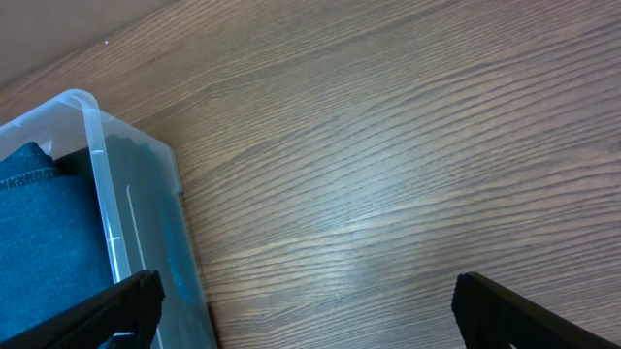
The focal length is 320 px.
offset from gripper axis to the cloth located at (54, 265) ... 22.1cm to the left, then 11.5cm down
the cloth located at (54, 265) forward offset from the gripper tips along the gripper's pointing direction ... 14.0cm
